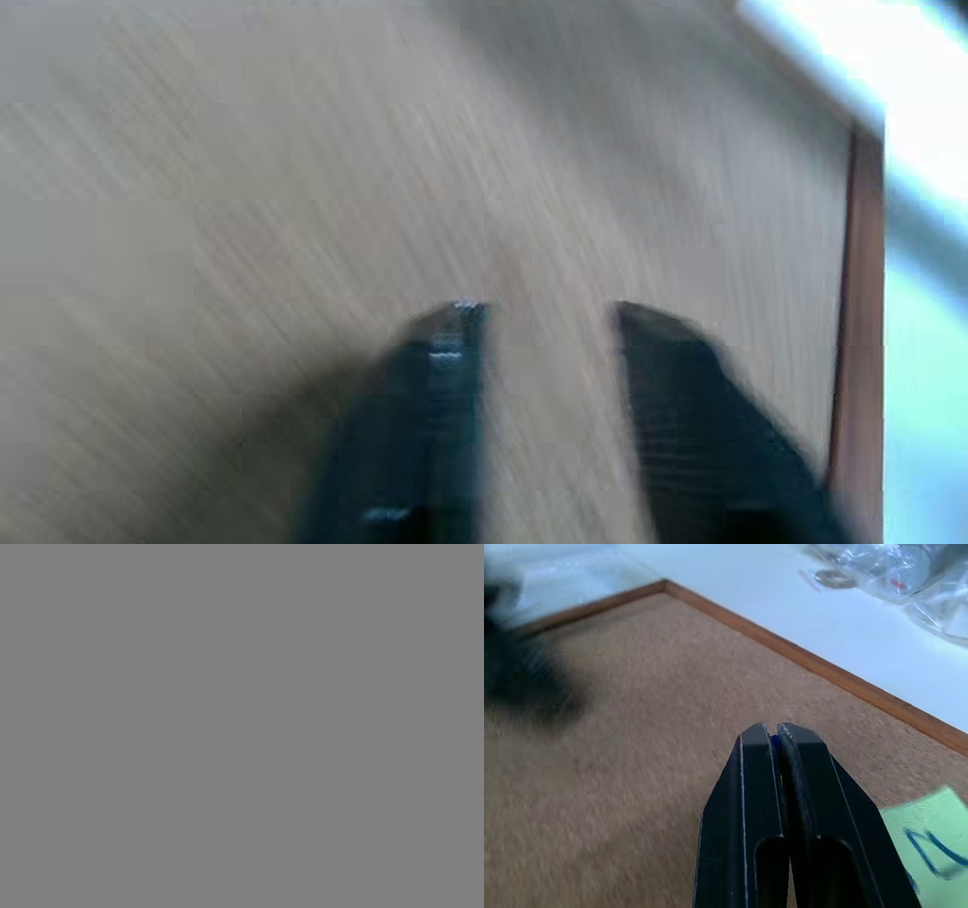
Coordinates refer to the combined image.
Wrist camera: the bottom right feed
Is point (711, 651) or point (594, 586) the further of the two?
point (594, 586)

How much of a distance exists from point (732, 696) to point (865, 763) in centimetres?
9.0

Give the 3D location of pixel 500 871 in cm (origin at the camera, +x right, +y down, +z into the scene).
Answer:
(-9.2, 5.9, 14.4)

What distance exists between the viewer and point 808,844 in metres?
0.061

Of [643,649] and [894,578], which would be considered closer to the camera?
[643,649]

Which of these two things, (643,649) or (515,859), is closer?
(515,859)

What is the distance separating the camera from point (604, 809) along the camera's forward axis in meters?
0.166

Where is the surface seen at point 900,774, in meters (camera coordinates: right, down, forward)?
(0.095, 0.026, 0.187)

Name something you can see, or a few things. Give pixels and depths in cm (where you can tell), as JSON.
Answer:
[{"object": "green note", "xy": [951, 852], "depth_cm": 15.6}, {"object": "pushpin", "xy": [774, 743]}]

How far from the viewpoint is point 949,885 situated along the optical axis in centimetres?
14.6

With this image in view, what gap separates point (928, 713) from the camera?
23.5cm

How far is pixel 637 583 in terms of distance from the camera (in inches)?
14.98

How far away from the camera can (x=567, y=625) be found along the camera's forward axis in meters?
0.282

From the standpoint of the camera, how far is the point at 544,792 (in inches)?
6.74

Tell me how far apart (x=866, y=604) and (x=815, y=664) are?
0.543ft

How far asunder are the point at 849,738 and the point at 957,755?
63 mm

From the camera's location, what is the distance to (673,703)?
0.221 metres

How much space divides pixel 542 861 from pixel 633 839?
3.8 centimetres
